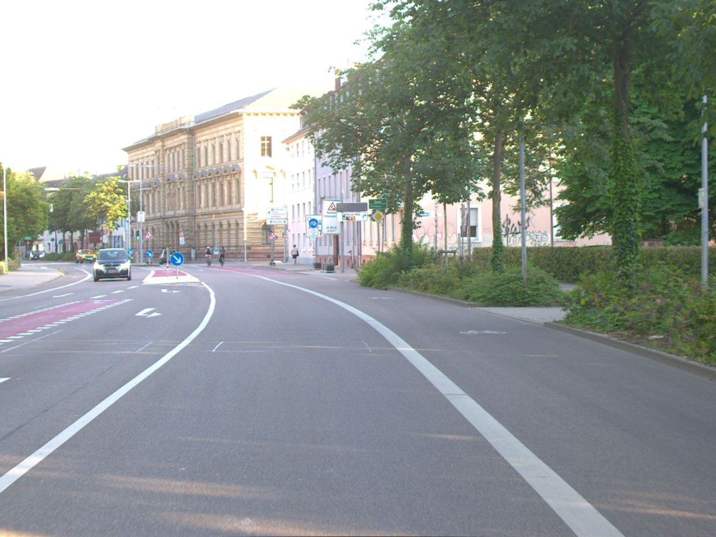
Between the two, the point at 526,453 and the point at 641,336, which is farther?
the point at 641,336

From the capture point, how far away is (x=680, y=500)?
31.2 feet

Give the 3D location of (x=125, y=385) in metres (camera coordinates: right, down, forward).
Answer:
(-2.51, 1.26, 16.55)

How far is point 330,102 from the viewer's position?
186 feet

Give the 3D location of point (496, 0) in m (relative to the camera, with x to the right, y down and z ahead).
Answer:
(2.48, -4.79, 27.57)

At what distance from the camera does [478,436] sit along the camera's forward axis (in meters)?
12.5

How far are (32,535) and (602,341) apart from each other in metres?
17.5

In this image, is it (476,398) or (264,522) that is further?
(476,398)

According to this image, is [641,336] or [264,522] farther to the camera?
[641,336]

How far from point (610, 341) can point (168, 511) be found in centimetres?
1634

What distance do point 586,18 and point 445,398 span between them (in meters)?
13.1

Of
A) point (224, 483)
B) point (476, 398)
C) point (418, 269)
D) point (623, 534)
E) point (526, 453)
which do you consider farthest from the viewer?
point (418, 269)

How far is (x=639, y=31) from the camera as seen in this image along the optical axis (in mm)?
25960

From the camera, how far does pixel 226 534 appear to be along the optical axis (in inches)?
323

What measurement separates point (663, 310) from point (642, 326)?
5.74ft

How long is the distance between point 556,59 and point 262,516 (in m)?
20.1

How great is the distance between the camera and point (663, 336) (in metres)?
23.0

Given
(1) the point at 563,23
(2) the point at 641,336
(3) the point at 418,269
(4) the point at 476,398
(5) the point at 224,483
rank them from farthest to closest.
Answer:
(3) the point at 418,269
(1) the point at 563,23
(2) the point at 641,336
(4) the point at 476,398
(5) the point at 224,483

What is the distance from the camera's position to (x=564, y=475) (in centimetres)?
1037

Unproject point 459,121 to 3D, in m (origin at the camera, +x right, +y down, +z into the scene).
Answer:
(2.70, -3.89, 40.79)

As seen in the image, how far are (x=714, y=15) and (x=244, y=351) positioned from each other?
811 cm

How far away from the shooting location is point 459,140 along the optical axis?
42791 mm

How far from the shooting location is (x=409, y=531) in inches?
326
